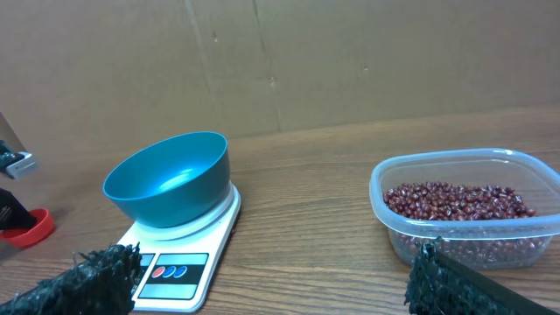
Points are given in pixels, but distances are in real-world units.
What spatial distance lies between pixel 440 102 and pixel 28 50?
92.4cm

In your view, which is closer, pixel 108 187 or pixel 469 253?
pixel 469 253

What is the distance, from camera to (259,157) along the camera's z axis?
21.96 inches

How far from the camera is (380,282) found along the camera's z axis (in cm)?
27.4

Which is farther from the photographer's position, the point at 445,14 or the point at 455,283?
the point at 445,14

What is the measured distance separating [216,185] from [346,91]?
34.8cm

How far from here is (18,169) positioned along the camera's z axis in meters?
0.442

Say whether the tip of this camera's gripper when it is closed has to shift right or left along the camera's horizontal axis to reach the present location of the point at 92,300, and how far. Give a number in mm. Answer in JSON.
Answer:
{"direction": "left", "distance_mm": 48}

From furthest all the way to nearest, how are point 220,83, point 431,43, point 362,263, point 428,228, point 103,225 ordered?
point 220,83 → point 431,43 → point 103,225 → point 362,263 → point 428,228

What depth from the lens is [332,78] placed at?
567mm

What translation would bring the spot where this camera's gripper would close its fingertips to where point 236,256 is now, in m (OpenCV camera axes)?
(-0.049, 0.087, 0.247)

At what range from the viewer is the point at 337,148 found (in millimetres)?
524

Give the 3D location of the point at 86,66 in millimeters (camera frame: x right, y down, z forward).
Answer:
(-448, -208, 659)

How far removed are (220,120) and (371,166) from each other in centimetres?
36.5

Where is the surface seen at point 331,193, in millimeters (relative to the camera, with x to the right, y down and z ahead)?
(77, 54, 410)

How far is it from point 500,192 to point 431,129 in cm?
24.4

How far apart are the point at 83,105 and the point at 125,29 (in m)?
0.247

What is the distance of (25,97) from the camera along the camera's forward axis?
2.413ft

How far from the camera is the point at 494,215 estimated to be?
260 millimetres

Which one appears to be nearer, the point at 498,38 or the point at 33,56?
the point at 498,38

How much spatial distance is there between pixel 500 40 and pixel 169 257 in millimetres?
613

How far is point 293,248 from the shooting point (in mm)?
336

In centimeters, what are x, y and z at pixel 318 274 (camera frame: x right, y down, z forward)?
(4.3, 12.4, 29.7)

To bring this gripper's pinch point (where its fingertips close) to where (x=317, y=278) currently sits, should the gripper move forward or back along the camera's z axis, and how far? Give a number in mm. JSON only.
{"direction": "forward", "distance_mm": 198}

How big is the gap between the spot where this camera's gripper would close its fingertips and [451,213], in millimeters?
238

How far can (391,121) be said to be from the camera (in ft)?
1.884

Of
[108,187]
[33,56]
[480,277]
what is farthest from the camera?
[33,56]
